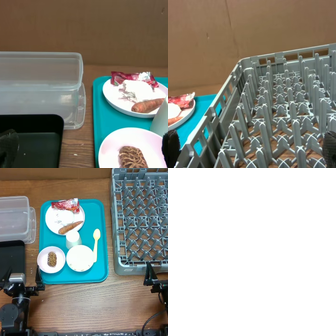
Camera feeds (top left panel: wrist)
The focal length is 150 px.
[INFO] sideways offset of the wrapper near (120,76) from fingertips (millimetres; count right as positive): +87
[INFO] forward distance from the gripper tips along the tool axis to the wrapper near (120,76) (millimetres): 335
